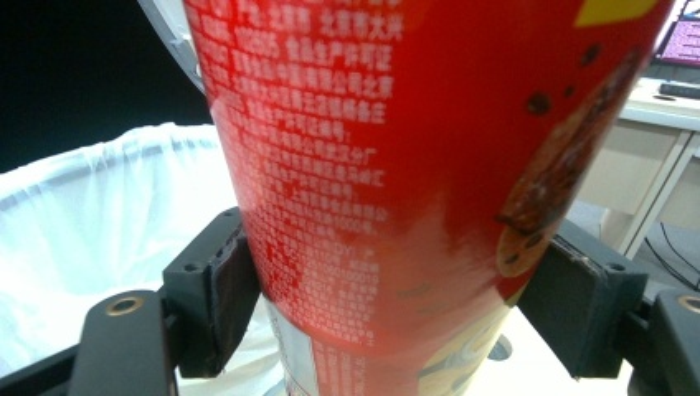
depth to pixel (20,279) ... 23 centimeters.
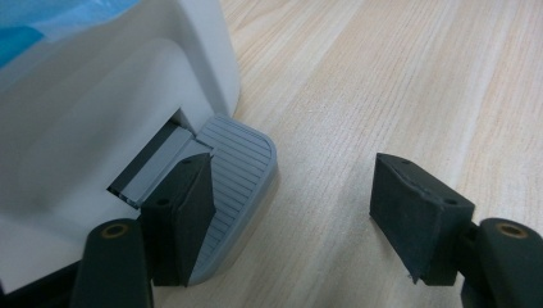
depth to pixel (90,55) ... 7 centimeters.
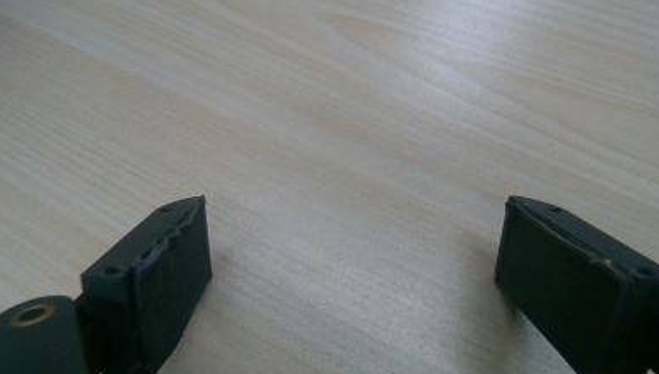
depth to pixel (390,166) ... 12 centimeters.
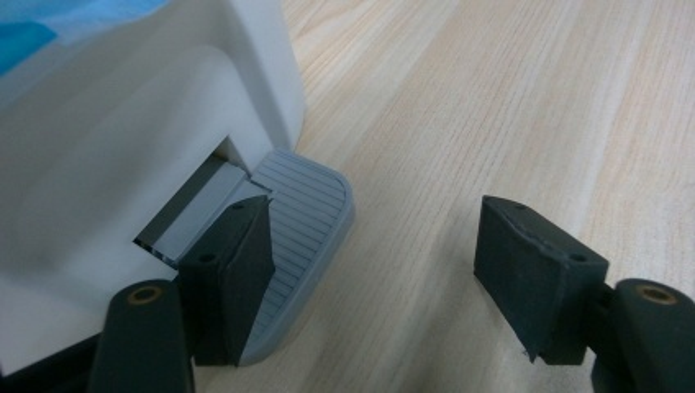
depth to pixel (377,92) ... 16 centimeters.
